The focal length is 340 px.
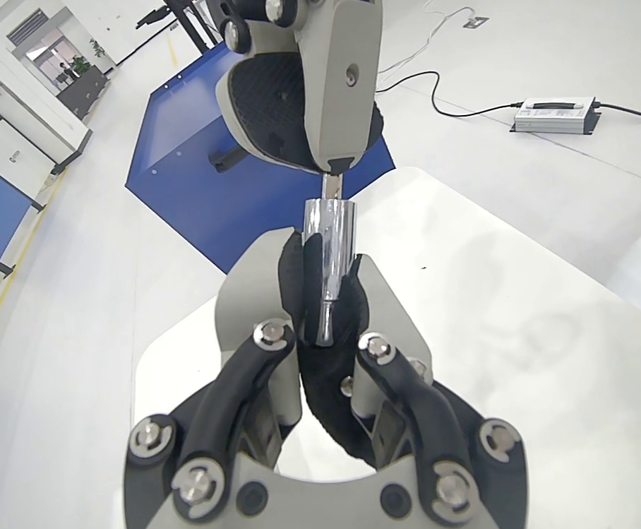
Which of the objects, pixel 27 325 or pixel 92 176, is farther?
pixel 92 176

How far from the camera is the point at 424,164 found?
1500 mm

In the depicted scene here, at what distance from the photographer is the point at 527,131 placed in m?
1.310

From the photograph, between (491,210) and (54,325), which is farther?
(54,325)

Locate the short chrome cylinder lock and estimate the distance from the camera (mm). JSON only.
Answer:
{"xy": [330, 236], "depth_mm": 116}

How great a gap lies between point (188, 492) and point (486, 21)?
2.720 metres

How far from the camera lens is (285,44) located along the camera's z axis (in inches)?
4.36

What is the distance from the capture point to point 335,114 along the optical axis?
0.342 ft

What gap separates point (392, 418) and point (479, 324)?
1.049 ft

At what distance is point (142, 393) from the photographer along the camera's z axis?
0.544m

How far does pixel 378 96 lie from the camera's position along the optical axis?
6.852 ft

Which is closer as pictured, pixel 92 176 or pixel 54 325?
pixel 54 325

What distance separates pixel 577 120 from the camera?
1.155 meters

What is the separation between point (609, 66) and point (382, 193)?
154.1 centimetres

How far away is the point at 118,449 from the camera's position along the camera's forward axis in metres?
1.322

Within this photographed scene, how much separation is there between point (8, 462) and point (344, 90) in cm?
242.8

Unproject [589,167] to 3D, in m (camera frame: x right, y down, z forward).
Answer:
(0.915, -0.332, 1.096)

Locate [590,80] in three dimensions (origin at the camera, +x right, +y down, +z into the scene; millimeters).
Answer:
(1134, -774, 1327)
